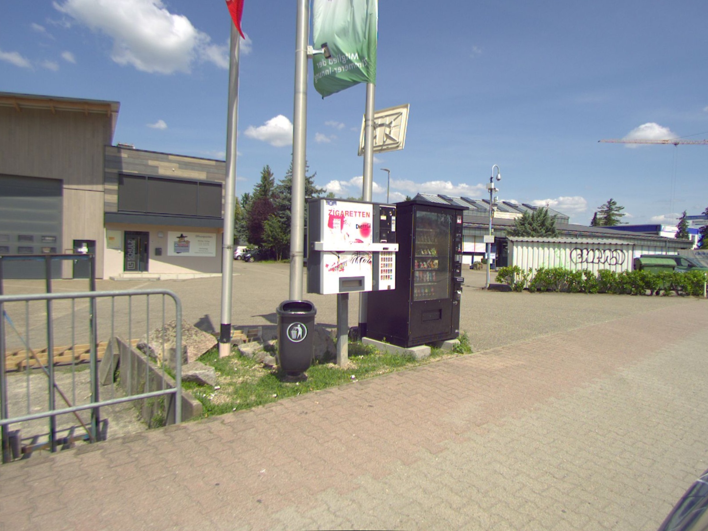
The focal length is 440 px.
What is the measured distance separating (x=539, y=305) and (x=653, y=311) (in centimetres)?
261

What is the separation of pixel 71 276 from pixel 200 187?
29.3 ft

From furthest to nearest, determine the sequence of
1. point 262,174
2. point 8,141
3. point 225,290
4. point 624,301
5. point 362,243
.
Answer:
point 262,174 > point 8,141 > point 624,301 > point 225,290 > point 362,243

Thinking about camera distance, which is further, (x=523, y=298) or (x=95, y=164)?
(x=95, y=164)

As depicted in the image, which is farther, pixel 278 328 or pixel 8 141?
pixel 8 141

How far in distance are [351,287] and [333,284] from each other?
0.76 ft

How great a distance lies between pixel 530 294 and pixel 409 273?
1125 cm

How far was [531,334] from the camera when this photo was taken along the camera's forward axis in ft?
24.2

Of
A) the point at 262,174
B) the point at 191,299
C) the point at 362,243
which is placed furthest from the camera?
the point at 262,174

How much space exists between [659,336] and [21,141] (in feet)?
96.6

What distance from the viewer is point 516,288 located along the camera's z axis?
58.6ft

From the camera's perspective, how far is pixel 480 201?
45.9 m

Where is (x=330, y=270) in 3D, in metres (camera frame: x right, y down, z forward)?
(-0.25, 0.05, 4.84)

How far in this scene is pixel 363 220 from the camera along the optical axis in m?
5.16

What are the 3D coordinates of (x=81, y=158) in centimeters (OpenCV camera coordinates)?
(-1567, -594, 2529)

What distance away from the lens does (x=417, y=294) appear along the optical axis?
19.6 feet

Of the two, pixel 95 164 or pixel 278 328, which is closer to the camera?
pixel 278 328

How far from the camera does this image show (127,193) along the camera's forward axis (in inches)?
1046

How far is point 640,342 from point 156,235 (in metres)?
26.9

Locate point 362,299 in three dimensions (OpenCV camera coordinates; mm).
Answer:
(128, 494, 6601)

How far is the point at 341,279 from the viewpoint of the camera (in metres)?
4.92

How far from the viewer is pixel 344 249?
499 cm

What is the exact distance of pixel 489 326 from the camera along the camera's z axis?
25.9 ft
